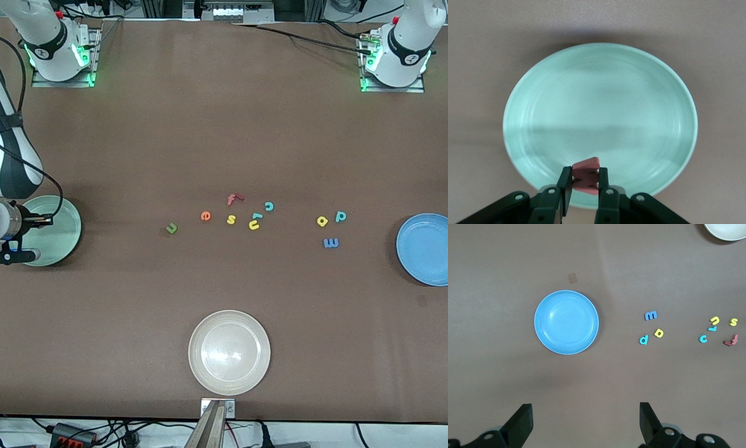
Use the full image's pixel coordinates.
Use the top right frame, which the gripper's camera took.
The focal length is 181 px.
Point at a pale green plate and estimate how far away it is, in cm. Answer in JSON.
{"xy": [601, 102], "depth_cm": 19.1}
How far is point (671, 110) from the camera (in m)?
0.188
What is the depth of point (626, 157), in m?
0.218
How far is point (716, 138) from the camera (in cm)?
21.5
